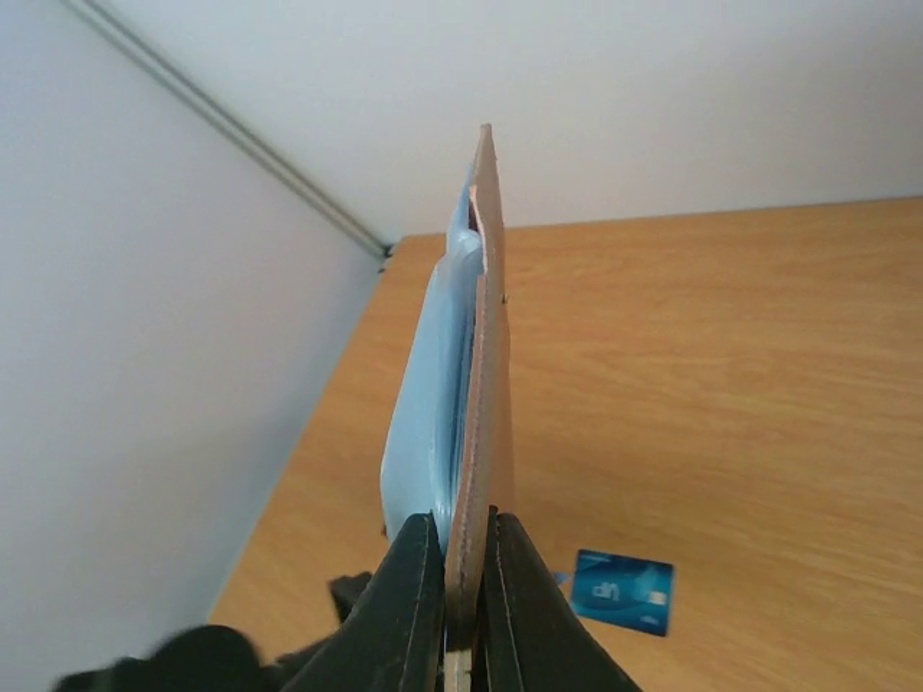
how long is the thing, the blue card at pixel <626, 591>
Answer:
8.2 centimeters
For a two-finger grasp, how wide is the blue card at pixel <626, 591>?
Answer:
5.3 centimeters
Find the distance between the blue card at pixel <626, 591> and the camera.
Answer:
45.3 centimeters
